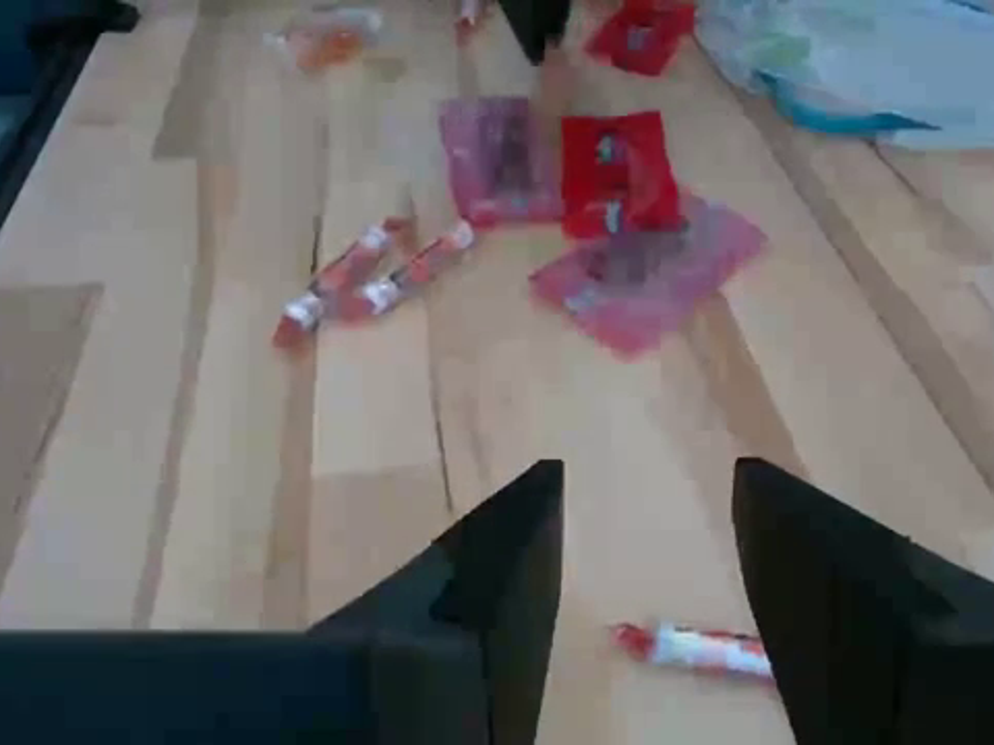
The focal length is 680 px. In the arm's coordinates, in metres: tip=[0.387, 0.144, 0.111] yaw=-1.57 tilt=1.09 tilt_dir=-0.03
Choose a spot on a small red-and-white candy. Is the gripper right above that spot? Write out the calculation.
Small red-and-white candy: pixel (688, 650)
Where the gripper would land: (608, 705)
Gap right in the image ≈ 0.024 m
Gap up in the image ≈ 0.014 m
Image right, in the arm's axes = (cos(yaw), sin(yaw)) = (cos(-1.57), sin(-1.57)) = (0.001, -1.000)
Image up, in the arm's axes = (-sin(yaw), cos(yaw)) = (1.000, 0.001)
Move = gap right × image right + gap up × image up = 0.024 × (0.001, -1.000) + 0.014 × (1.000, 0.001) = (0.014, -0.024) m
Goal = tip + move = (0.387, 0.144) + (0.014, -0.024) = (0.401, 0.120) m
Distance to move = √(0.014² + (-0.024)²) = 0.028 m
Lined up (within 0.02 m)? 0.028 ≥ 0.02, so no
